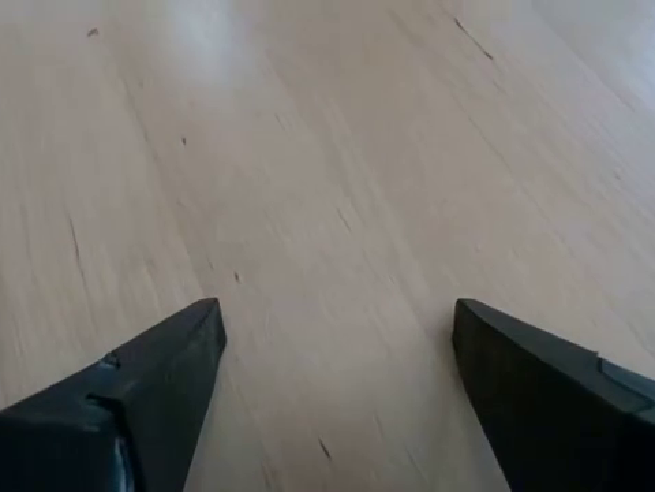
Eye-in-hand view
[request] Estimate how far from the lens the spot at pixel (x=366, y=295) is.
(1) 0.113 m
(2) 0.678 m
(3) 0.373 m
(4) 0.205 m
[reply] 1
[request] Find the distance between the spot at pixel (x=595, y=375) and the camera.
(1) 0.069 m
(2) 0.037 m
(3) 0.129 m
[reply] 1
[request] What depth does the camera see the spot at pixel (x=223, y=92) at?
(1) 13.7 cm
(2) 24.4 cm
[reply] 1
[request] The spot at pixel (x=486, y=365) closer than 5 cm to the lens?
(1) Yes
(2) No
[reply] 2
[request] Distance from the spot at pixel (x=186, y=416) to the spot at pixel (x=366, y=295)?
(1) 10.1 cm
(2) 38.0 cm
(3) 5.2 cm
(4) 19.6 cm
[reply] 3
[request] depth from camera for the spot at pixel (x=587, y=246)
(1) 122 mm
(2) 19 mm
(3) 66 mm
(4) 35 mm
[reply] 1
